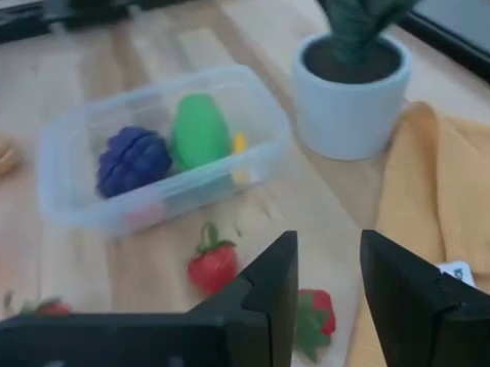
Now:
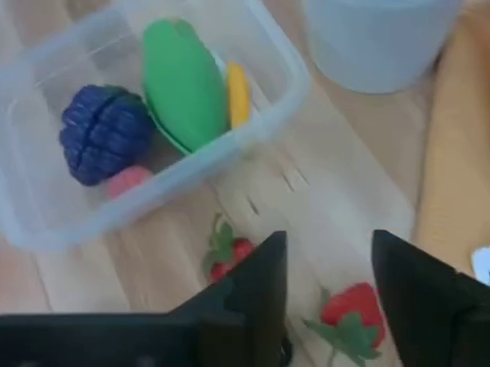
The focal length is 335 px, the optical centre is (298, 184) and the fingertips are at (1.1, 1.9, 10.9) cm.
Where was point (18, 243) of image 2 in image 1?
[47, 213]
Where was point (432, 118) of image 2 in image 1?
[384, 177]
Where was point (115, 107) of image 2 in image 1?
[147, 139]
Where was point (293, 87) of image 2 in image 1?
[281, 132]
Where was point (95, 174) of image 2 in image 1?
[117, 187]
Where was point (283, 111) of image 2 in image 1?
[272, 147]
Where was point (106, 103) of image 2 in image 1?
[141, 136]
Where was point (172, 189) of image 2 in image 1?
[174, 196]
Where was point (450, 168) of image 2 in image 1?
[398, 210]
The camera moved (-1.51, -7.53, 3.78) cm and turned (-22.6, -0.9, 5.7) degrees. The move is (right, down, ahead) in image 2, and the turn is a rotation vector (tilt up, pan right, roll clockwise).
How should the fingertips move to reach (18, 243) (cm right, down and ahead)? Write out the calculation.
In image 1: (47, 213)
Lens distortion: small
Without the rotation = (47, 213) rotated by (22.6, 0.9, -5.7) degrees = (45, 104)
Shift in y = 104 - 243 = -139 px
Pixels from centre = 104 - 184 = -80 px
Depth = (focal length * move down - pixels from centre * move ahead) / shift = (335 * (-7.53) - (-80) * 3.78) / (-139) = (-2522.55 - (-302.4)) / (-139) = -2220.15 / (-139) = 16.0 cm
Right of the camera: about -13.6 cm
Down from the camera: about 2.8 cm
Offset = (right, down, depth) - fingertips = (-13.6, 2.8, 16.0) - (1.1, 1.9, 10.9) = (-14.7, 0.9, 5.1) cm
Would the fingertips close on that exact spot? no
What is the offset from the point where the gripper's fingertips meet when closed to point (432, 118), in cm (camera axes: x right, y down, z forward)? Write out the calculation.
In image 1: (384, 177)
Lens distortion: small
Without the rotation = (384, 177) rotated by (22.6, 0.9, -5.7) degrees = (390, 26)
Shift in y = 26 - 118 = -92 px
Pixels from centre = 26 - 184 = -158 px
Depth = (focal length * move down - pixels from centre * move ahead) / shift = (335 * (-7.53) - (-158) * 3.78) / (-92) = (-2522.55 - (-597.24)) / (-92) = -1925.31 / (-92) = 20.9 cm
Right of the camera = (x - centre x) * depth / focal length = (432 - 298) * 20.9 / 335 = 8.4 cm
Down from the camera = (y - centre y) * depth / focal length = (118 - 184) * 20.9 / 335 = -4.1 cm
Offset = (right, down, depth) - fingertips = (8.4, -4.1, 20.9) - (1.1, 1.9, 10.9) = (7.3, -6.0, 10.0) cm
Would the fingertips close on that exact spot? no
